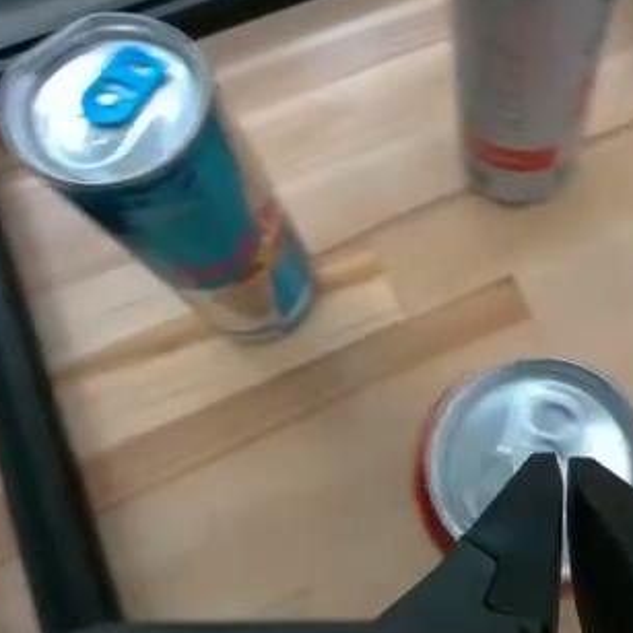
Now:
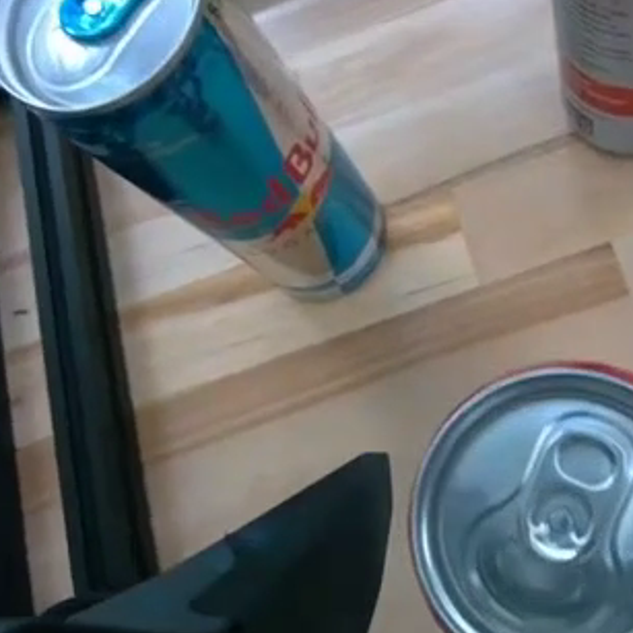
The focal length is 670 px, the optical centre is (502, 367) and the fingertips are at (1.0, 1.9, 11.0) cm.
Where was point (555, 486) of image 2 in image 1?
[532, 439]
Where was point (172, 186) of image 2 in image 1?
[163, 245]
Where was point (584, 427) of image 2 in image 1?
[546, 397]
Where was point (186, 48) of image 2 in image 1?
[194, 133]
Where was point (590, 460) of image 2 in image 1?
[554, 418]
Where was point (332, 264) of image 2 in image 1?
[279, 308]
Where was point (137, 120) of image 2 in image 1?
[150, 191]
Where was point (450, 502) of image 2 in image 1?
[457, 460]
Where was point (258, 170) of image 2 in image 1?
[231, 228]
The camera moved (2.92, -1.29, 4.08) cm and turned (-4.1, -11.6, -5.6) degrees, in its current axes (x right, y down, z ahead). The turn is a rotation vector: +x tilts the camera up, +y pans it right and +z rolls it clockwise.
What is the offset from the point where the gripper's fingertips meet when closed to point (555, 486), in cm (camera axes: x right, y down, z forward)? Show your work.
Match in image 1: (532, 439)
Lens distortion: small
With the camera's turn undone = (532, 439) rotated by (4.1, 11.6, 5.6) degrees = (665, 401)
Disparity in x = 665 - 555 = 110 px
Pixels from centre = 665 - 502 = 163 px
Depth = (focal length * move right - pixels from centre * move ahead) / disparity = (670 * 2.92 - 163 * 4.08) / 110 = (1956.4 - 665.04) / 110 = 1291.36 / 110 = 11.7 cm
Right of the camera = (x - centre x) * depth / focal length = (555 - 502) * 11.7 / 670 = 0.9 cm
Down from the camera = (y - centre y) * depth / focal length = (486 - 367) * 11.7 / 670 = 2.1 cm
Offset = (right, down, depth) - fingertips = (0.9, 2.1, 11.7) - (1.0, 1.9, 11.0) = (-0.1, 0.2, 0.7) cm
If I closed now, would that point be between the fingertips? maybe
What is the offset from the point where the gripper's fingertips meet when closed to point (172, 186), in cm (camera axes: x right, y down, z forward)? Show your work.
Match in image 1: (163, 245)
Lens distortion: small
With the camera's turn undone = (163, 245) rotated by (4.1, 11.6, 5.6) degrees = (330, 181)
Disparity in x = 330 - 172 = 158 px
Pixels from centre = 330 - 502 = -172 px
Depth = (focal length * move right - pixels from centre * move ahead) / disparity = (670 * 2.92 - (-172) * 4.08) / 158 = (1956.4 - (-701.76)) / 158 = 2658.16 / 158 = 16.8 cm
Right of the camera = (x - centre x) * depth / focal length = (172 - 502) * 16.8 / 670 = -8.3 cm
Down from the camera = (y - centre y) * depth / focal length = (186 - 367) * 16.8 / 670 = -4.5 cm
Offset = (right, down, depth) - fingertips = (-8.3, -4.5, 16.8) - (1.0, 1.9, 11.0) = (-9.3, -6.4, 5.8) cm
If I closed now, would that point be between the fingertips? no
